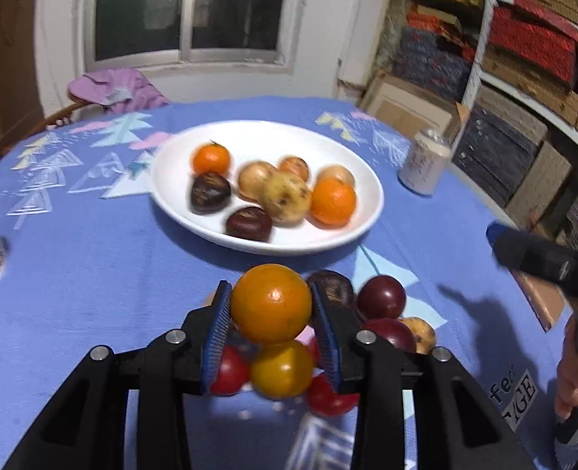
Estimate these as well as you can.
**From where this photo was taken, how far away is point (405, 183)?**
14.3 inches

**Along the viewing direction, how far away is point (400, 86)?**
46.2 inches

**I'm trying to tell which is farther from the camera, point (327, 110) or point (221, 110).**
point (327, 110)

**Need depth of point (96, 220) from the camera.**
8.3 inches

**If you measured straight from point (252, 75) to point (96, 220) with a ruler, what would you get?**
49.7 inches

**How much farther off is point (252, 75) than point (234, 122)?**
32.4 inches

